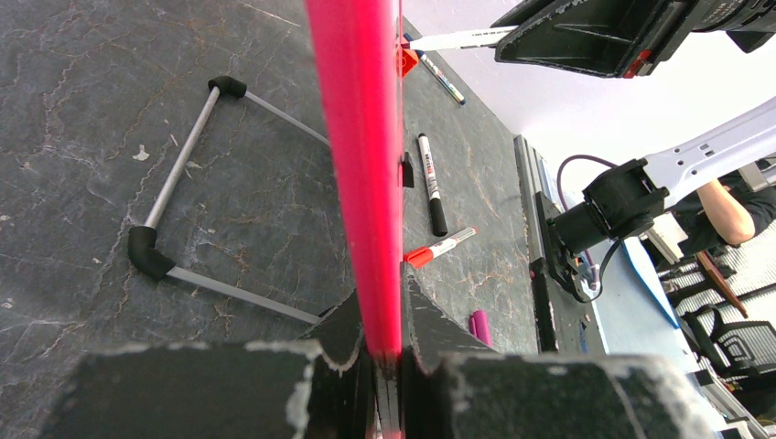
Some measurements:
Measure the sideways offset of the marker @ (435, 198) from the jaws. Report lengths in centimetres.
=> 4.2cm to the right
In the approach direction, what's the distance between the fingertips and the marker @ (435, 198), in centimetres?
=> 18.2cm
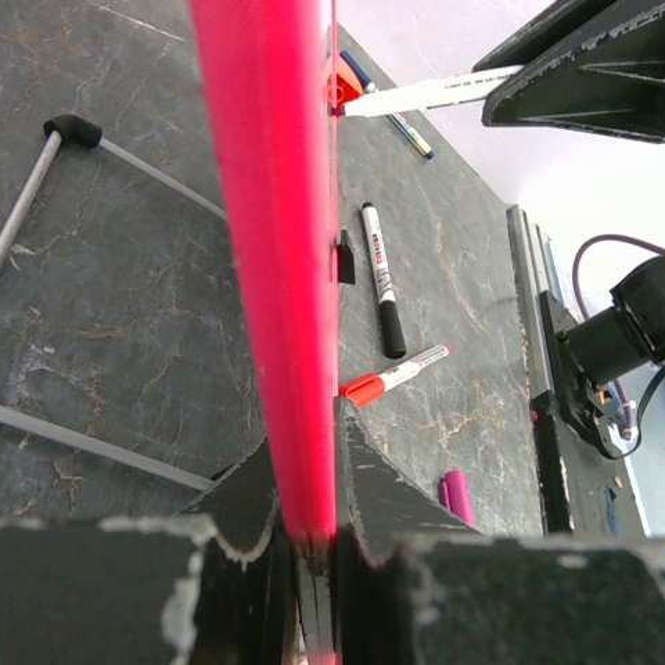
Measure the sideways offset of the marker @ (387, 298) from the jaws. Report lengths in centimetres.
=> 4.3cm to the right
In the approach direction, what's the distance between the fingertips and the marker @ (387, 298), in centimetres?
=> 18.4cm
